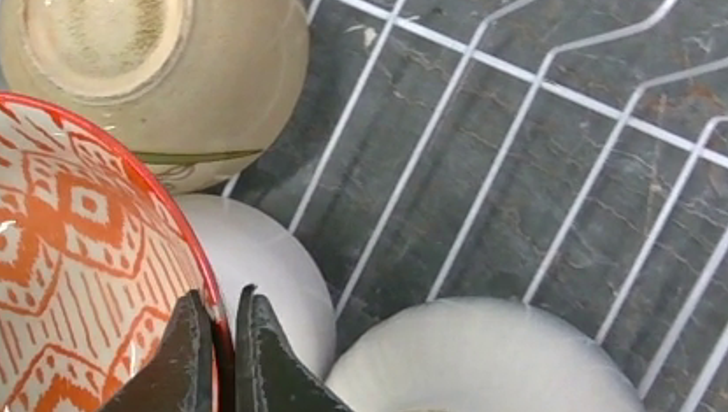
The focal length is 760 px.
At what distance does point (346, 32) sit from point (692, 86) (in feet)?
0.443

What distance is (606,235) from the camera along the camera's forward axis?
0.318 metres

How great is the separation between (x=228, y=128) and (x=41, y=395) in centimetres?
11.4

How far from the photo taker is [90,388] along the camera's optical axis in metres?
0.177

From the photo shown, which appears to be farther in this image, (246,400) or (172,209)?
(172,209)

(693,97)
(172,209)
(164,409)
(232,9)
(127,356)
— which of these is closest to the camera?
(164,409)

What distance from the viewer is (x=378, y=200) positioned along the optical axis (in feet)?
1.050

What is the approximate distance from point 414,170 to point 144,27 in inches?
5.15

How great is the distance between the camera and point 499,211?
0.319 meters

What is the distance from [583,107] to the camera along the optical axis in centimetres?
31.8

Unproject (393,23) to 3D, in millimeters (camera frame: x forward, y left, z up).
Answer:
(319, -11, 75)

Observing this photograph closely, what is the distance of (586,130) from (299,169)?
0.377ft

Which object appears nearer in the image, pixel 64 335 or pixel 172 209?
pixel 172 209

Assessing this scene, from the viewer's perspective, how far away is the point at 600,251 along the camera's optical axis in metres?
0.318

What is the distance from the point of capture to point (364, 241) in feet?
1.050

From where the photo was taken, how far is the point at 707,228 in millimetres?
317

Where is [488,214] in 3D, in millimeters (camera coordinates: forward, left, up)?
(319, -49, -4)

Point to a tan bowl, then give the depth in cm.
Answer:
(146,21), 23.4 cm
